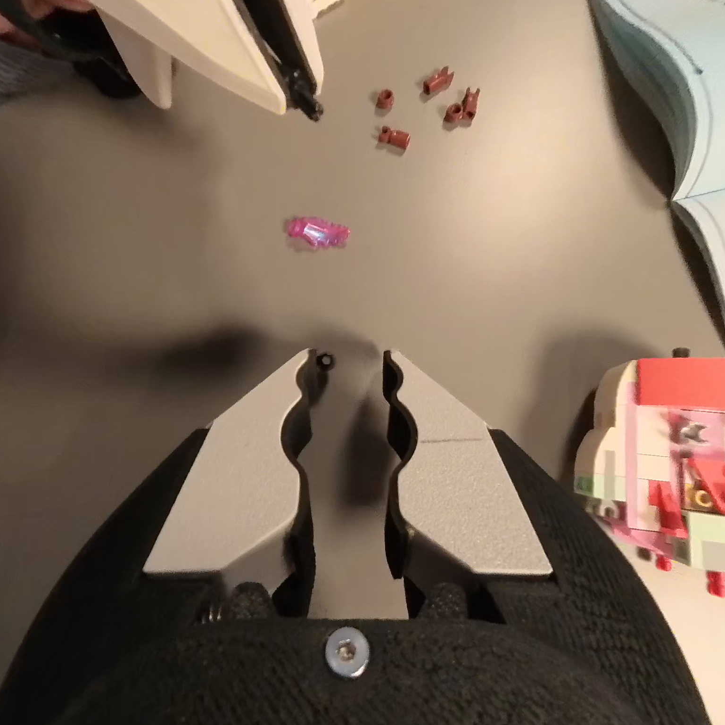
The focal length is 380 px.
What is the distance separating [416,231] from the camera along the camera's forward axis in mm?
175

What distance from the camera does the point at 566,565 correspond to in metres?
0.063

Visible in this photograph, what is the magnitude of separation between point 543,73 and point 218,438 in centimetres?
21.9

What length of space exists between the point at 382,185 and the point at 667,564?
0.618ft

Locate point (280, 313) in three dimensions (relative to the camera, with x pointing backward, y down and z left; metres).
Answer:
(-0.168, -0.021, 0.037)

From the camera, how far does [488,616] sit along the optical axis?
6.0 centimetres

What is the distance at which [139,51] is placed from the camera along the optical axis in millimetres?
122

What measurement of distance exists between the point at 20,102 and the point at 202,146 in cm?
10.0

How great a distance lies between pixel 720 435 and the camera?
12.6 centimetres

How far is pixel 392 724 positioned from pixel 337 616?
113mm

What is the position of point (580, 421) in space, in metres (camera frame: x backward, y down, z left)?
(-0.153, 0.024, -0.087)

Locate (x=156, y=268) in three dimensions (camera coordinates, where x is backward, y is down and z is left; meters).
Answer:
(-0.174, -0.042, 0.095)

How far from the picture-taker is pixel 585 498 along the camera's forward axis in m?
0.145

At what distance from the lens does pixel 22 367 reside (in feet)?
0.541

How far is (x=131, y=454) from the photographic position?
0.155m

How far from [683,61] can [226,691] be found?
244 mm

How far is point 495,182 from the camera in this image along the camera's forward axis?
179mm
